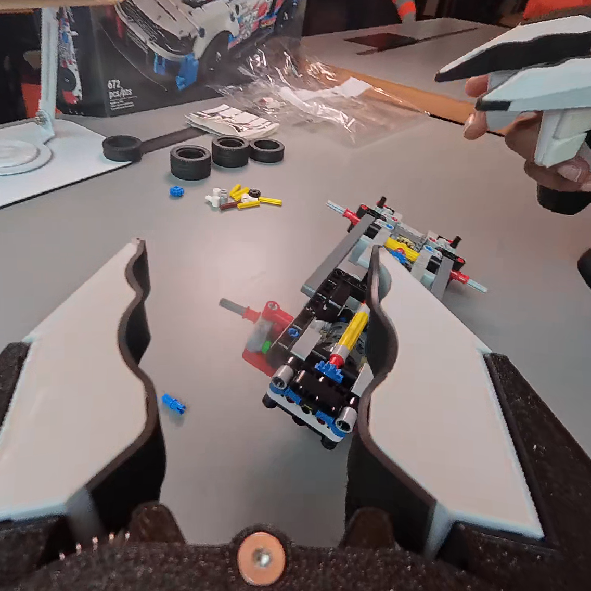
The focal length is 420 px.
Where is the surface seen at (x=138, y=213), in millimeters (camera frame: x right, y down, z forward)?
(-147, -75, 372)

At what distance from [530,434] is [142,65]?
24.27 inches

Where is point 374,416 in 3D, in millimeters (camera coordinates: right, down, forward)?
(13, 22, 77)

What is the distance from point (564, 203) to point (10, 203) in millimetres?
450

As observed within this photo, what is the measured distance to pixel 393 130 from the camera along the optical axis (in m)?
0.624

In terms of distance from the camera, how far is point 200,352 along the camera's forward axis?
26.1 centimetres

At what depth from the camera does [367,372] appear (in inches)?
7.72

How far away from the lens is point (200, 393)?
0.238 meters

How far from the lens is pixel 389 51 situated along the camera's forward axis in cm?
94.5

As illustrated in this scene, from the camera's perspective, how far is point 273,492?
20.3 cm

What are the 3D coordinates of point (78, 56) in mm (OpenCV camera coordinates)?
(-269, -292, 488)

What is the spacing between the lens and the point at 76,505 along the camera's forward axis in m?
0.059

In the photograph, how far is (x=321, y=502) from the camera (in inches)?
8.01

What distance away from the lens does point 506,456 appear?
72 mm
